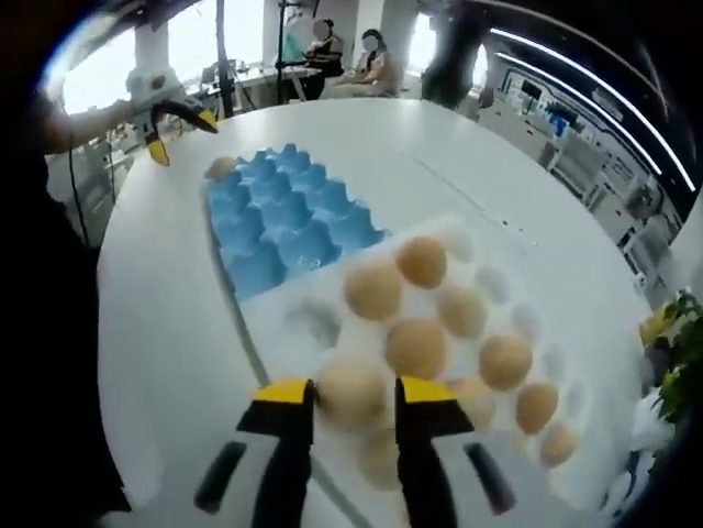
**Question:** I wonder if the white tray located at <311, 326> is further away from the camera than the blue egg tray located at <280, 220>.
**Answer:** No

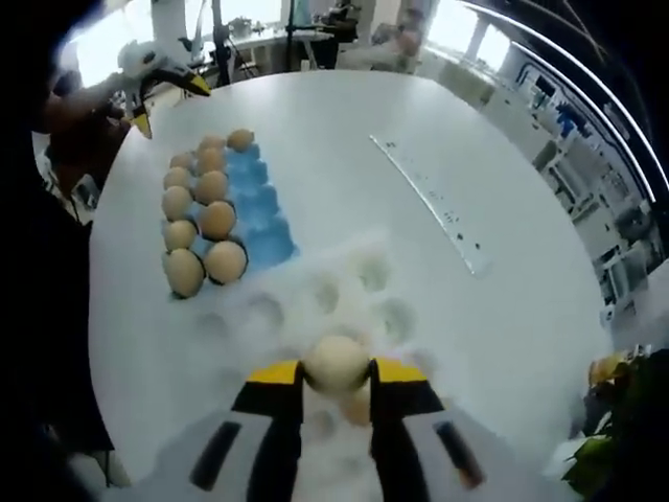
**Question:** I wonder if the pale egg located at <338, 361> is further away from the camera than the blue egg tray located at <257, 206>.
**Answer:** No

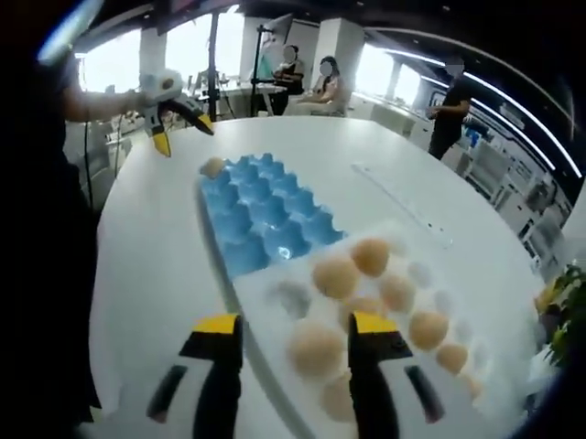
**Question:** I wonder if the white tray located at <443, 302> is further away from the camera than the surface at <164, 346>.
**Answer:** Yes

